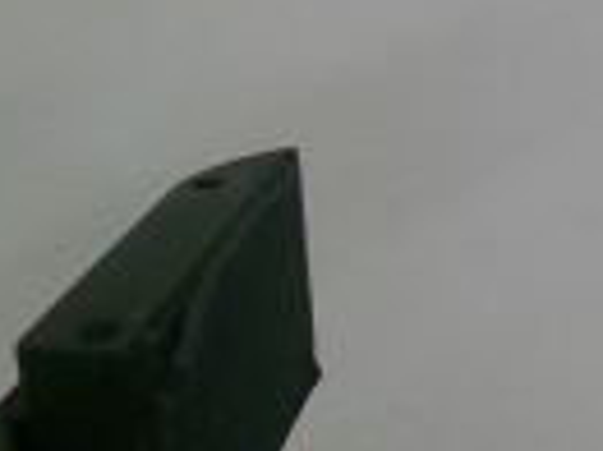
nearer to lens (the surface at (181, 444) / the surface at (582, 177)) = the surface at (181, 444)
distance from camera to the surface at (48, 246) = 7.5 in
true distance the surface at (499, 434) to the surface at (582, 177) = 2.3 in
